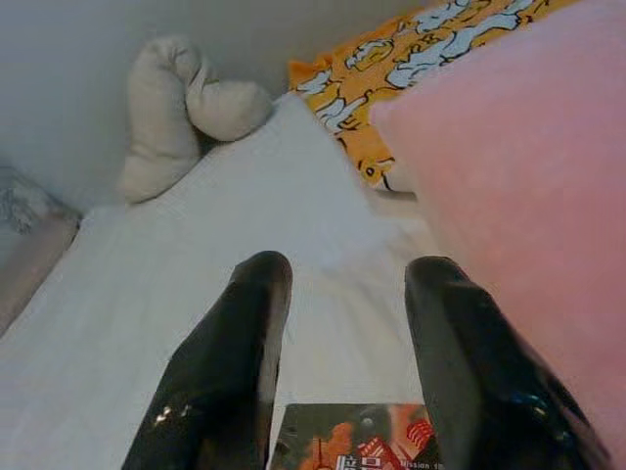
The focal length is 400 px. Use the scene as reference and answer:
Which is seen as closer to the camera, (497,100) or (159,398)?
(159,398)

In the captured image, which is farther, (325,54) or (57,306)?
(325,54)

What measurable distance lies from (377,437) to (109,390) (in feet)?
1.237

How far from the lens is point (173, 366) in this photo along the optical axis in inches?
2.58

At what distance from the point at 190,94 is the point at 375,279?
2.582 ft

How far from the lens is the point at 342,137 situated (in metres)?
0.670

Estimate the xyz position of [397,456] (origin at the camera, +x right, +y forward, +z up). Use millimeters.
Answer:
(50, 244, -137)

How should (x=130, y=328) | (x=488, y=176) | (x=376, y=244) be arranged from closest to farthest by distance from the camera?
(x=488, y=176)
(x=376, y=244)
(x=130, y=328)

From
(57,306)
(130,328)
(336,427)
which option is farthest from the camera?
(57,306)

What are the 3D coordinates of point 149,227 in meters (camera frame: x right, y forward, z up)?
(-0.359, 0.853, 0.016)

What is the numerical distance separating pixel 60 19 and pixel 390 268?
1.000 meters

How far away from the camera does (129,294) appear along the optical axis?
663mm

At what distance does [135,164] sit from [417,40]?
0.728m

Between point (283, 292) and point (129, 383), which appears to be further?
point (129, 383)

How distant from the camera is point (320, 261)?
0.461 meters

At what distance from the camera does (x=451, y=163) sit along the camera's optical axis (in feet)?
0.825

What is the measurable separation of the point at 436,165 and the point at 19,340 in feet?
2.809

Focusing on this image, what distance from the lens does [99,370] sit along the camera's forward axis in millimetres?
531

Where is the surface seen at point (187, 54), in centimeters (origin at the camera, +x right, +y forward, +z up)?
(-30.8, 94.6, 43.2)

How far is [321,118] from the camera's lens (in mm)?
796

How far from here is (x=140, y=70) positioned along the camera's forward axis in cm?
94.0

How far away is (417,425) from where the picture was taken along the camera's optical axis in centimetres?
25.2

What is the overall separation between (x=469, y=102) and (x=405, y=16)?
934 mm
